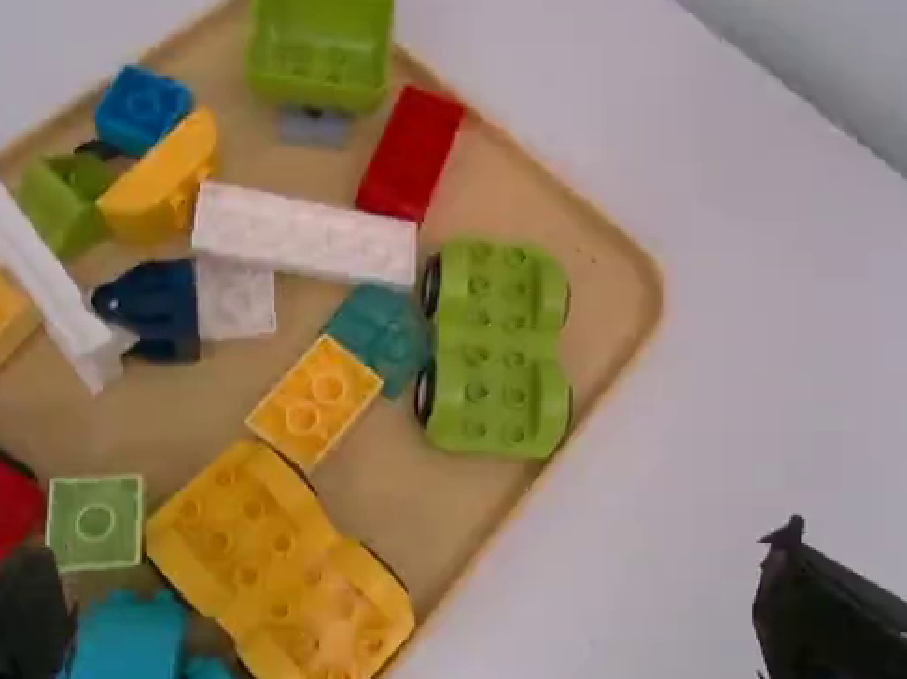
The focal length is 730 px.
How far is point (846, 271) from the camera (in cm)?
38.5
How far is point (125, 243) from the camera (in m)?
0.319
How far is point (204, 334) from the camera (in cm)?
30.0
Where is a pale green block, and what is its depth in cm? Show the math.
Location: (96, 521)
Opposite edges: (45, 525), (142, 522)
Apparent span = √((142 - 45)² + (525 - 522)²) = 97 px
Real span ≈ 3.3 cm
Depth = focal length × real span / apparent span = 730 × 3.3 / 97 = 24.8 cm
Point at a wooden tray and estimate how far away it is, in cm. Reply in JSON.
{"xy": [618, 297], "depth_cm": 35.3}
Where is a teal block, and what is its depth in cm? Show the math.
Location: (377, 334)
Opposite edges: (350, 296), (420, 368)
Apparent span = √((420 - 350)² + (368 - 296)²) = 100 px
Real span ≈ 4.3 cm
Depth = focal length × real span / apparent span = 730 × 4.3 / 100 = 31.4 cm
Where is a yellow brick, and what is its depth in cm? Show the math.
Location: (314, 401)
Opposite edges: (275, 448), (357, 358)
Apparent span = √((357 - 275)² + (448 - 358)²) = 122 px
Real span ≈ 4.8 cm
Depth = focal length × real span / apparent span = 730 × 4.8 / 122 = 28.7 cm
